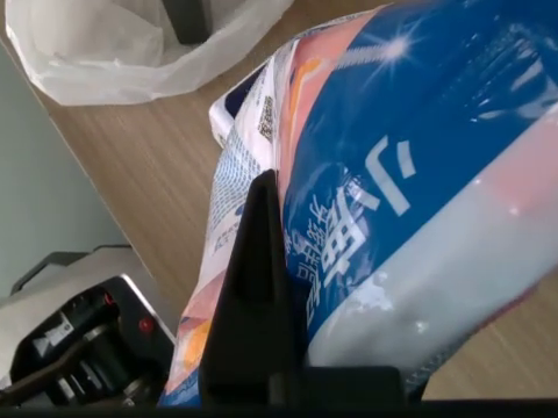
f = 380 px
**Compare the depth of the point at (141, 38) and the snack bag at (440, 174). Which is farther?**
the point at (141, 38)

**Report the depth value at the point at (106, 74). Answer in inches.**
12.2 inches

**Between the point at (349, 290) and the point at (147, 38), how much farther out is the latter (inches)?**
12.7 inches

